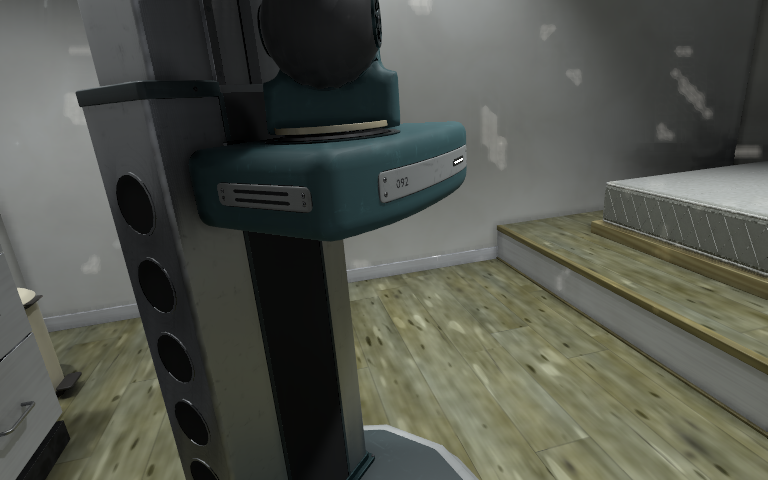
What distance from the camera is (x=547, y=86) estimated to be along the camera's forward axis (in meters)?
2.184

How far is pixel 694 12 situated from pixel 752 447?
2235 mm

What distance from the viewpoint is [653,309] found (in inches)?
54.16

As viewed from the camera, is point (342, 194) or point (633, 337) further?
point (633, 337)

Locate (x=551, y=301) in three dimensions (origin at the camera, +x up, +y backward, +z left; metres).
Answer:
(-0.269, -1.860, -0.733)

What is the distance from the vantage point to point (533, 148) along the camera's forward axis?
7.428ft

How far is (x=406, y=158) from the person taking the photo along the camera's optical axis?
1.276 feet

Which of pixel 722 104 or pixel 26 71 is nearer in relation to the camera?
pixel 26 71

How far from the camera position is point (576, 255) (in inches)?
72.49

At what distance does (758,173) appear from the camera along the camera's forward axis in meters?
1.930

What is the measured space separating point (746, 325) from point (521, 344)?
0.651 meters

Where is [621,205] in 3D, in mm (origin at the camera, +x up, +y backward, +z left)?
(156, -1923, -1074)

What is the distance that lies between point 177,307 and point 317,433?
0.315 meters

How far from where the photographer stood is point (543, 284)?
198.5 centimetres

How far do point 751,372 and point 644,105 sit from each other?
172.8cm

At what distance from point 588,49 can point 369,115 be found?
7.297ft

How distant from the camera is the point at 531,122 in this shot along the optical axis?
221.9cm

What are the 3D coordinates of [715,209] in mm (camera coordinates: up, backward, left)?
(108, -1505, -1173)

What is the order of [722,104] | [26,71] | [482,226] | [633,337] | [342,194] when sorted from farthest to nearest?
1. [722,104]
2. [482,226]
3. [26,71]
4. [633,337]
5. [342,194]

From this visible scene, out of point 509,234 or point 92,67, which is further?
point 509,234

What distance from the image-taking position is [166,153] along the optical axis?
0.398m

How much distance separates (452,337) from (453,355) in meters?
0.122

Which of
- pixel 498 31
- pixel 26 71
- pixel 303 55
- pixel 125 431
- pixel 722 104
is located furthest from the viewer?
pixel 722 104
